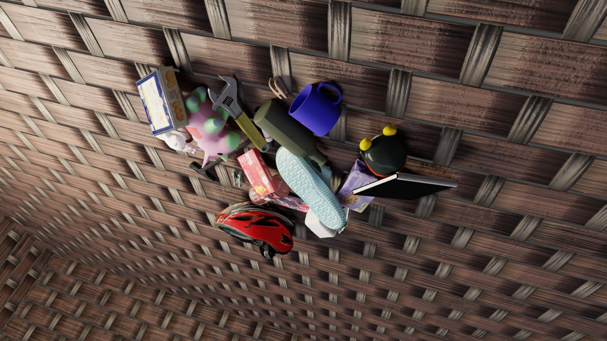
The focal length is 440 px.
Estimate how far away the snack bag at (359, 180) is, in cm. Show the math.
Edges: (366, 165), (342, 206)
Actual size ≈ 12.3 cm
Size in the image = √((366 - 342)² + (206 - 165)²) = 48 px
Depth = focal length · actual size / size in the image = 440 · 12.3 / 48 = 112.8 cm
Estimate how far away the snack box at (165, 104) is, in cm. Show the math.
Edges: (156, 69), (176, 130)
Actual size ≈ 15.5 cm
Size in the image = √((176 - 156)² + (130 - 69)²) = 64 px
Depth = focal length · actual size / size in the image = 440 · 15.5 / 64 = 106.6 cm
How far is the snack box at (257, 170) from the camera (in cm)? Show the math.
Edges: (246, 151), (268, 194)
Actual size ≈ 13.7 cm
Size in the image = √((268 - 246)² + (194 - 151)²) = 48 px
Depth = focal length · actual size / size in the image = 440 · 13.7 / 48 = 125.6 cm
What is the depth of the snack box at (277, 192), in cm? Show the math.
Edges: (251, 200), (285, 182)
Actual size ≈ 11.7 cm
Size in the image = √((285 - 251)² + (200 - 182)²) = 38 px
Depth = focal length · actual size / size in the image = 440 · 11.7 / 38 = 135.5 cm
